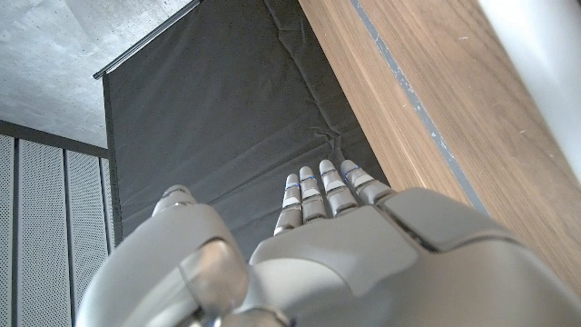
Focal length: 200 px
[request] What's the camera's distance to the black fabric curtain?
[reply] 26.7 inches.
